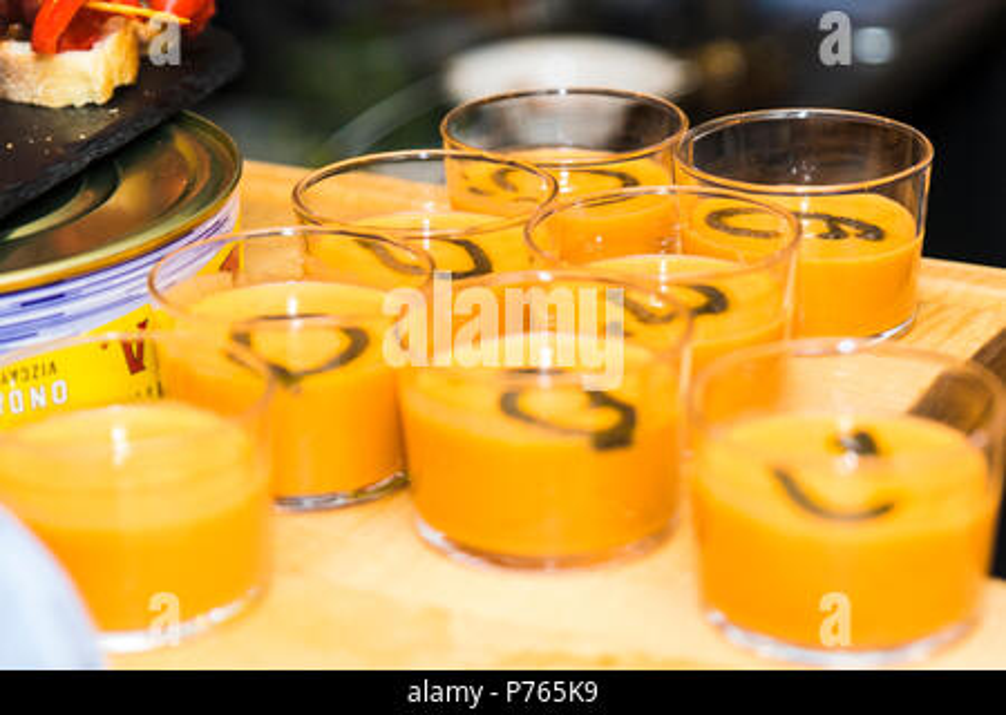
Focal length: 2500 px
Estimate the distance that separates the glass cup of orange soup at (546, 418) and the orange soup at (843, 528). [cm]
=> 7.8 centimetres
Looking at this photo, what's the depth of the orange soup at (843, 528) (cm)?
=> 55.9 centimetres
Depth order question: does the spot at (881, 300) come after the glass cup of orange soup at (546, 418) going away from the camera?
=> yes
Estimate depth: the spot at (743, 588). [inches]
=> 22.8 inches
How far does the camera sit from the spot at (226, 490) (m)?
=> 0.586 metres
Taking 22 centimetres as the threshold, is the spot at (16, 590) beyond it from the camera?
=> yes
